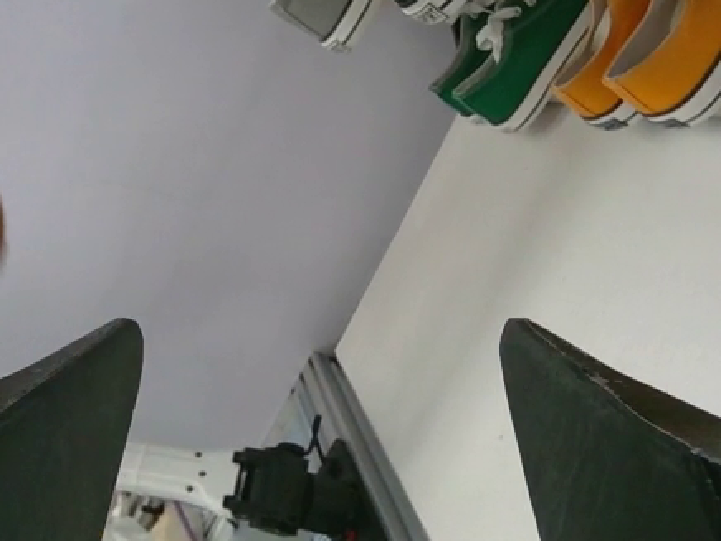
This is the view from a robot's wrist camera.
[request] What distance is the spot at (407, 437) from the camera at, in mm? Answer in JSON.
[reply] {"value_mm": 726}
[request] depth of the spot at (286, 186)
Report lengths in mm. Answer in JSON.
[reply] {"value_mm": 898}
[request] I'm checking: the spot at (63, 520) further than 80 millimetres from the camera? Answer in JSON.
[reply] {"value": true}
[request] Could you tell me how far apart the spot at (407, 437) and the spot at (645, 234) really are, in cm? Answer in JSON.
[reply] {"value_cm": 34.3}
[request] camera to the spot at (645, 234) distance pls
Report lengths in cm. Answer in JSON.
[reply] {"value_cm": 52.3}
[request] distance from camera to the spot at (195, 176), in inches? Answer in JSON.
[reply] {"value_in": 33.9}
